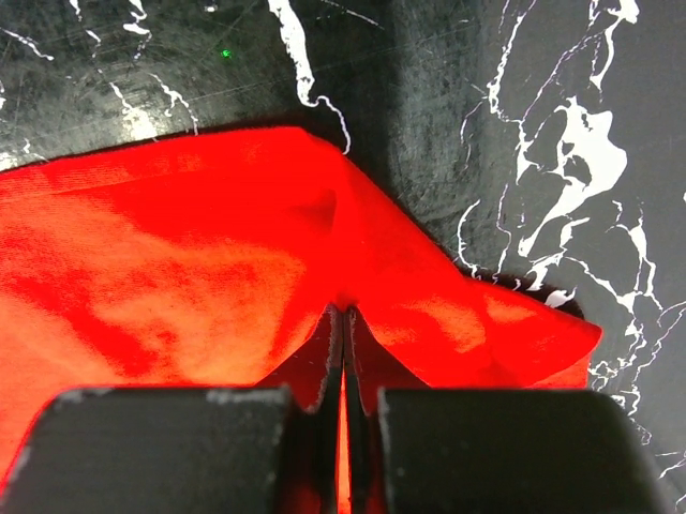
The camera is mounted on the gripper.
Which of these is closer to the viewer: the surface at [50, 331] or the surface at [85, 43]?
surface at [85, 43]
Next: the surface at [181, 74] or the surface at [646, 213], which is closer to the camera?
surface at [181, 74]
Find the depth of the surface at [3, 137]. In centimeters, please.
12.2
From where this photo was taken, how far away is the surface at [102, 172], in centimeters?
12.8
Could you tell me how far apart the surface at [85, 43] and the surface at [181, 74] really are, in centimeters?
2.5
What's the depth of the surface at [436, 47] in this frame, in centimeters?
12.1
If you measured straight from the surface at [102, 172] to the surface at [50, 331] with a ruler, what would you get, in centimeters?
6.9
